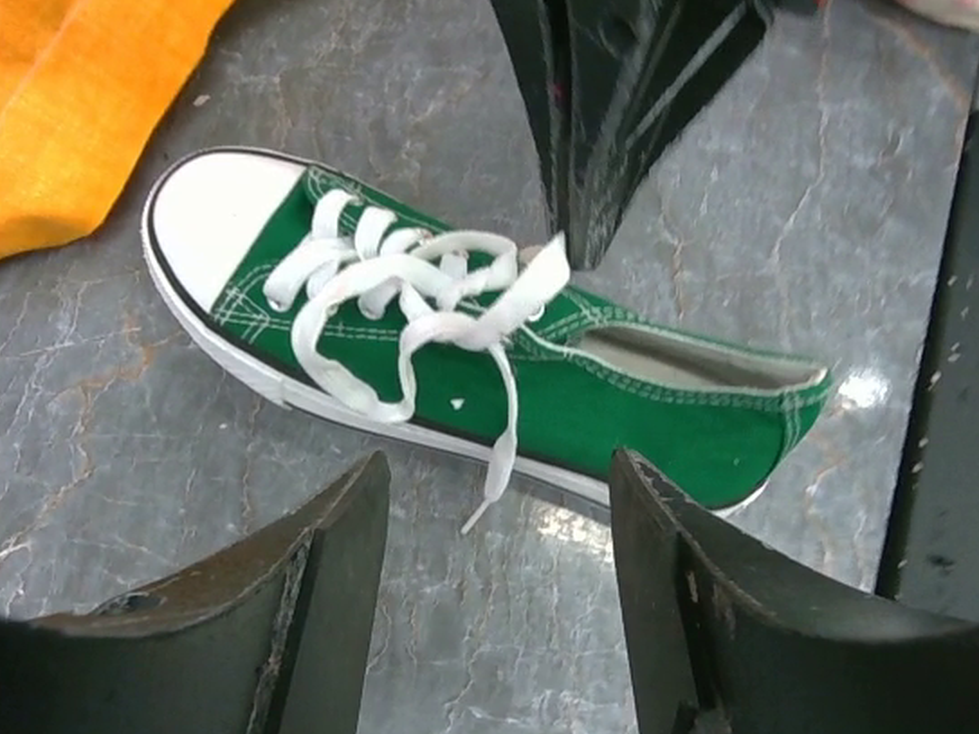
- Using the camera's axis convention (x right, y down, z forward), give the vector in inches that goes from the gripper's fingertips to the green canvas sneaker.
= (-1.6, -1.6, 3.7)
